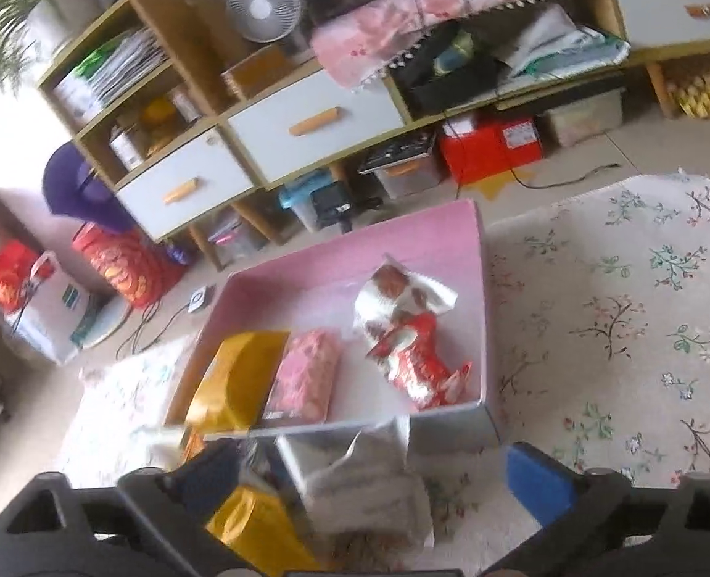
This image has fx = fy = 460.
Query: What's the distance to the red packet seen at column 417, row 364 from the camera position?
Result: About 0.271 meters.
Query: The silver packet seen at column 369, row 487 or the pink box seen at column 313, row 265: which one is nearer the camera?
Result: The silver packet is nearer the lens.
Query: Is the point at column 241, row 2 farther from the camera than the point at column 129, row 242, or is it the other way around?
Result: Probably the point at column 129, row 242.
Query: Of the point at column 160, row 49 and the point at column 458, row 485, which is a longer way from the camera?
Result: The point at column 160, row 49 is further away.
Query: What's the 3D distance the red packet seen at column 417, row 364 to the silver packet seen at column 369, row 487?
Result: It's about 0.082 meters.
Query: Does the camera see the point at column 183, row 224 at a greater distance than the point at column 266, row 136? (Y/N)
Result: Y
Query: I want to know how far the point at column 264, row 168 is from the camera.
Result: About 1.079 meters.
